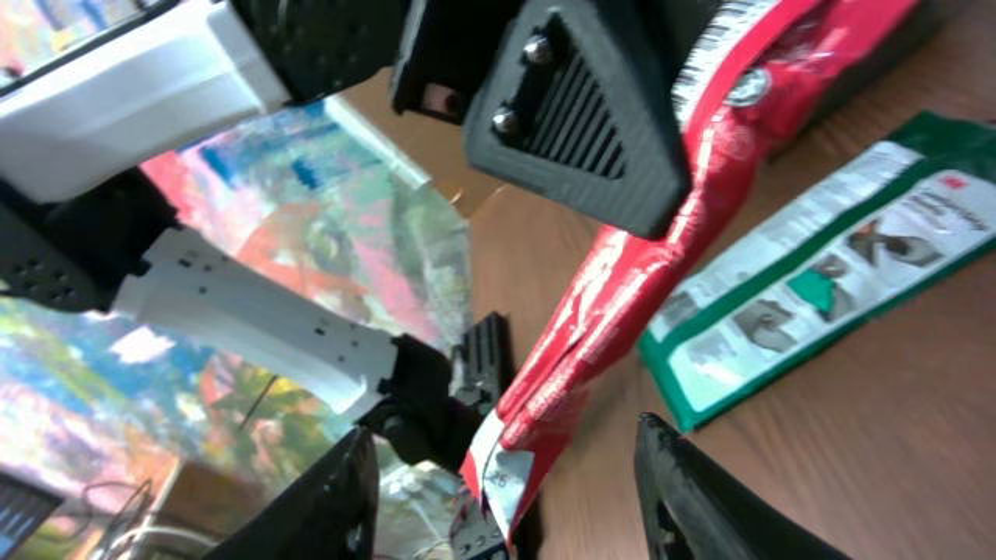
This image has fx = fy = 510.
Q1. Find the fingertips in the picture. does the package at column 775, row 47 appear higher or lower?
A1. higher

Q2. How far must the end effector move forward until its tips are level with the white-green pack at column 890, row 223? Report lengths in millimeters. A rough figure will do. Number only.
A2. 267

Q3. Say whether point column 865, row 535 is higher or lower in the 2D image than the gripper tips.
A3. lower

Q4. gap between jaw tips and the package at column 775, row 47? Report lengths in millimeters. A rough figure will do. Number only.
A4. 90

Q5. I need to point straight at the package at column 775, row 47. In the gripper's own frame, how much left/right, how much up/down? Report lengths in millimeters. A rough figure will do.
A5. 49 to the right / 71 up

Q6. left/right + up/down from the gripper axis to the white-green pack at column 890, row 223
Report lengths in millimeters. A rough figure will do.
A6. 279 to the right / 40 down

